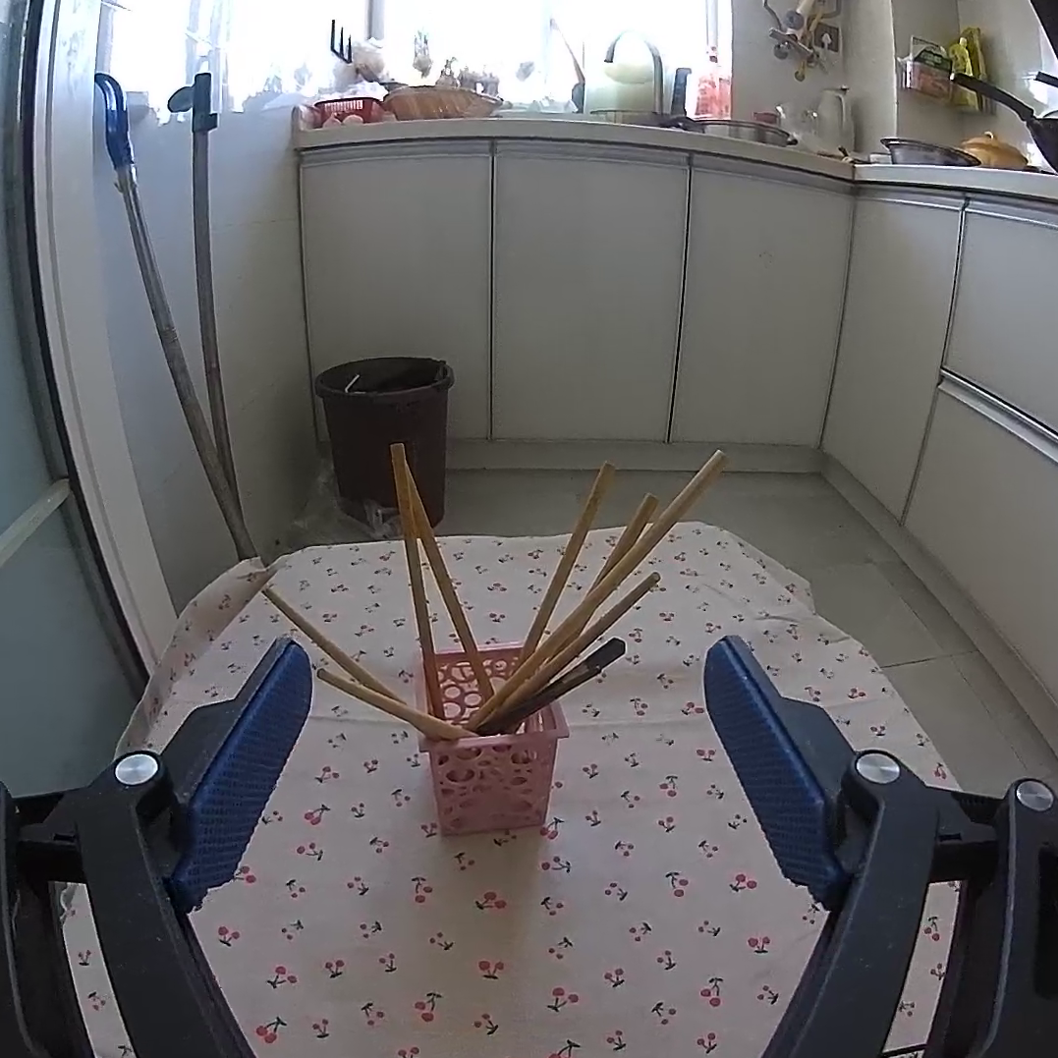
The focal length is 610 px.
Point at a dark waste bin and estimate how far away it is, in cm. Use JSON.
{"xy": [376, 400], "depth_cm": 99.7}
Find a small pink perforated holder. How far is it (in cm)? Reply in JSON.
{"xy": [491, 782], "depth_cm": 30.8}
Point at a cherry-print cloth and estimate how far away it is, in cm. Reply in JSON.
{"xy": [617, 955], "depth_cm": 25.8}
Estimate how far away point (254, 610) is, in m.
0.54
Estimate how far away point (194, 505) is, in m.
0.76
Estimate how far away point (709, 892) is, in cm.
29.0
